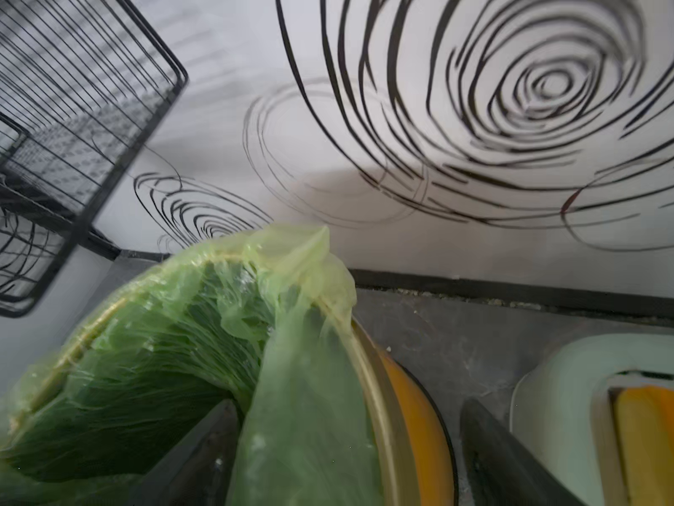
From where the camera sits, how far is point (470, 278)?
1.255ft

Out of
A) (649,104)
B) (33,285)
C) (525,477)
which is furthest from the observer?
(649,104)

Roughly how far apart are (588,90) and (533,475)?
207 mm

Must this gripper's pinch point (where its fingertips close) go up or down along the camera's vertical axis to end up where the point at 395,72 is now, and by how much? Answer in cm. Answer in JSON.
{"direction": "up", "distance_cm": 16.8}

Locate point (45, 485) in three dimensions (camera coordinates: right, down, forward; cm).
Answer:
(-16.7, 12.5, 17.0)

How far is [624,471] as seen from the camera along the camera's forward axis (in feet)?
0.443

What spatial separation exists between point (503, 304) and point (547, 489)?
33.2 cm

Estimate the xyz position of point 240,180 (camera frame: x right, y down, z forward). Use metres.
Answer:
(-0.124, -0.088, 0.371)

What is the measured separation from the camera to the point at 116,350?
0.605ft

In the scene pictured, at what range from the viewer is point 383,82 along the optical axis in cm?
20.3

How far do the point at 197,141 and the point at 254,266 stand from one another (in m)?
0.248

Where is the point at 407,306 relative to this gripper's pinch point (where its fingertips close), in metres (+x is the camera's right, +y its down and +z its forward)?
(0.093, 0.018, 0.288)

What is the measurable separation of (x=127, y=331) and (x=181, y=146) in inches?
9.36

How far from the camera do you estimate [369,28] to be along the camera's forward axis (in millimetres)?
177

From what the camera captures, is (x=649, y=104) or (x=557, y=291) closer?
(x=649, y=104)

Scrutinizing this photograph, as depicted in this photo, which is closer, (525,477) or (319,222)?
(525,477)

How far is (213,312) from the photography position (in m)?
0.185

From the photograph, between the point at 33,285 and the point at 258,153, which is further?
the point at 258,153

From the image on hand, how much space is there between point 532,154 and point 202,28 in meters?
0.264

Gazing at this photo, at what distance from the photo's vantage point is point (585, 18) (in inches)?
5.54

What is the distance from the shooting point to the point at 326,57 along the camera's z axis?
0.660ft

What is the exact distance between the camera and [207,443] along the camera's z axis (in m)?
0.076

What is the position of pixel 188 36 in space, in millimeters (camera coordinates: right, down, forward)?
(-111, -153, 218)

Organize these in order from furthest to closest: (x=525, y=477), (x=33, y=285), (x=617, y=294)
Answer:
(x=617, y=294) → (x=33, y=285) → (x=525, y=477)

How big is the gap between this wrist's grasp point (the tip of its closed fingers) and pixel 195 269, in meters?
0.121

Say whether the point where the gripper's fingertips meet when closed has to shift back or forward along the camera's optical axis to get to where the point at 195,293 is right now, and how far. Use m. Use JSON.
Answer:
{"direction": "forward", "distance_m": 0.082}

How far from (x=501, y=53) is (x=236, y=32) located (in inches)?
7.06
